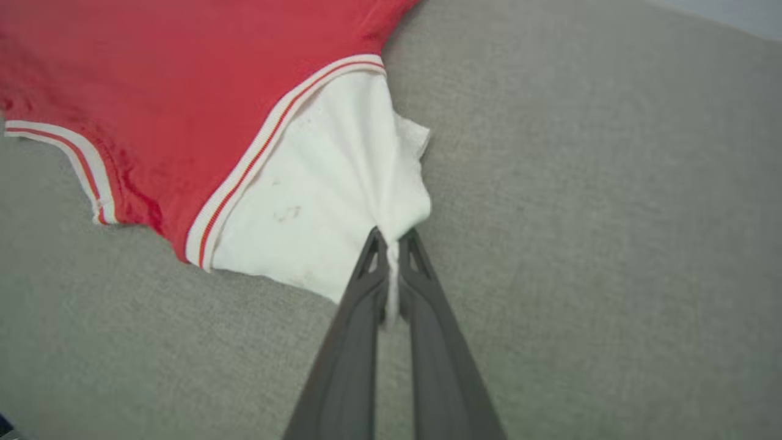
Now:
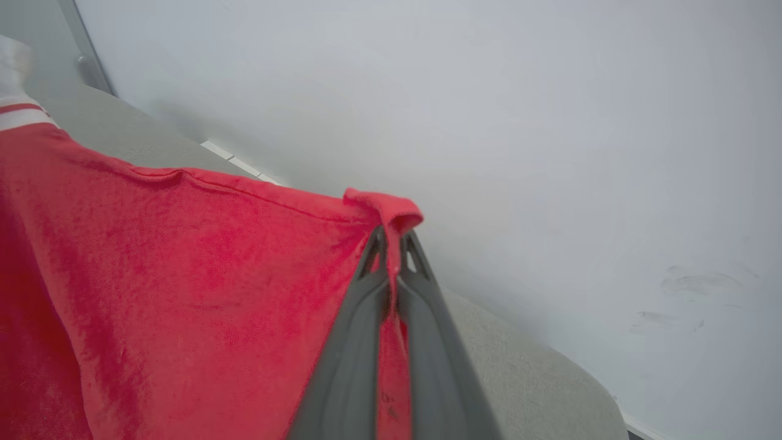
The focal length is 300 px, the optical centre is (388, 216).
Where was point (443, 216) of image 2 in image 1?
out of view
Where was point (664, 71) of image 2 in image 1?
out of view
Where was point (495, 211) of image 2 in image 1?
out of view
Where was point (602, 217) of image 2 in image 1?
out of view
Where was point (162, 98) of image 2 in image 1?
out of view
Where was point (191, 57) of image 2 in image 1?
out of view
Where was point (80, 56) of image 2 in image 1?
out of view
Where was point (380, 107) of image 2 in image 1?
out of view
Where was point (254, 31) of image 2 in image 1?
out of view
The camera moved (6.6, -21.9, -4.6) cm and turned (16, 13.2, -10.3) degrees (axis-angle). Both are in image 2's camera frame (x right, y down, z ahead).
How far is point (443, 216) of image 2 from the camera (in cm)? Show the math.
Match in image 1: out of view, so can't triangulate
Estimated depth ≈ 54.8 cm
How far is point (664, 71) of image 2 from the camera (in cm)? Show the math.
Match in image 1: out of view, so can't triangulate
Estimated depth ≈ 29.4 cm
